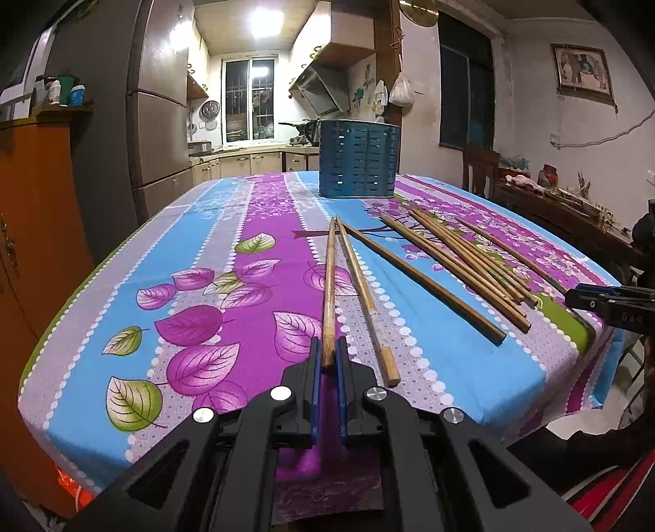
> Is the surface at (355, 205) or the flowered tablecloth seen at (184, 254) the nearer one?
flowered tablecloth seen at (184, 254)
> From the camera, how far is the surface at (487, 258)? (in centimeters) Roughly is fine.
24
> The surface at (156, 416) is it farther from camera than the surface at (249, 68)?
no
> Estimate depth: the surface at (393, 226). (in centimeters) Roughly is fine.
30
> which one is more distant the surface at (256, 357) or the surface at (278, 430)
surface at (256, 357)
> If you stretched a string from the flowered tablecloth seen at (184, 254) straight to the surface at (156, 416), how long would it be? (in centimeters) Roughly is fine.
19
